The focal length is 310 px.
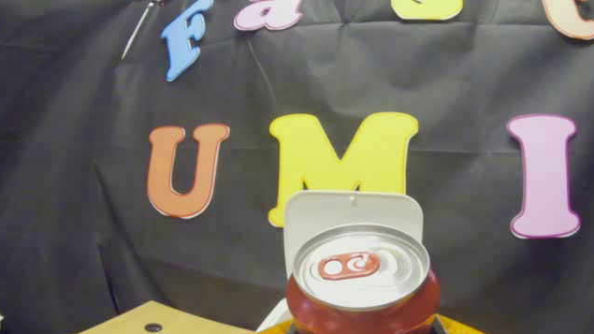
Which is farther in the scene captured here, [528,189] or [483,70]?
[483,70]

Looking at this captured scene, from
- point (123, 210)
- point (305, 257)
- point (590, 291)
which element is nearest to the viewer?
point (305, 257)

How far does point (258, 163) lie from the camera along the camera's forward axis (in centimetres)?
74.0

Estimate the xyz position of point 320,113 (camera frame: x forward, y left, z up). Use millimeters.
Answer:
(685, -51, 140)

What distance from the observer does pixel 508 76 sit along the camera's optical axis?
0.525 m

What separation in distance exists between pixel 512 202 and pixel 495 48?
1.377 ft

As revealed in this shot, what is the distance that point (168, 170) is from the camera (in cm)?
84.5

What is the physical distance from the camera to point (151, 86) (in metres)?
0.918

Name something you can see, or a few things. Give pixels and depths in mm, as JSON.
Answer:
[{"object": "can", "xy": [363, 321], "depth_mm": 90}, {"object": "open lid", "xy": [354, 208], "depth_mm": 380}]

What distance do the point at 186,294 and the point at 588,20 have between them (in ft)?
4.779

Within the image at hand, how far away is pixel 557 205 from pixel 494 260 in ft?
0.626

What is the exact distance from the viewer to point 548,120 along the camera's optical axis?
1.509 ft

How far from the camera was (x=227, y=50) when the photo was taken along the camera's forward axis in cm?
82.6

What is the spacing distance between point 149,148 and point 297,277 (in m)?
0.922

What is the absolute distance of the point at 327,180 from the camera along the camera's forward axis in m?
0.666

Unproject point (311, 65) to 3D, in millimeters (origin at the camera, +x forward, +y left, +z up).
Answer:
(712, -24, 288)

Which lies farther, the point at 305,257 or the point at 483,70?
the point at 483,70

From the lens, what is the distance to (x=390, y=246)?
109 millimetres
